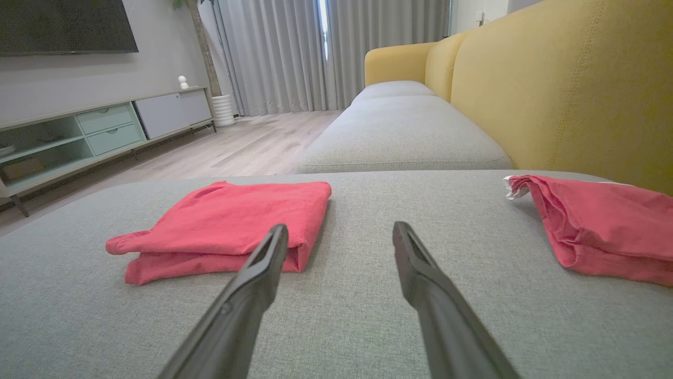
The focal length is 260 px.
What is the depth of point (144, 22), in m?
2.366
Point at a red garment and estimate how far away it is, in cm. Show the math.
Location: (202, 240)
Opposite edges: (110, 239), (322, 221)
Span in pixels = √((322 - 110)² + (239 - 221)²) = 213 px
Physical span ≈ 22.2 cm
Distance = focal length × physical span / span in pixels = 260 × 22.2 / 213 = 27.1 cm
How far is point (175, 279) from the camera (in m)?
0.254
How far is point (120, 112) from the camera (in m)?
1.889
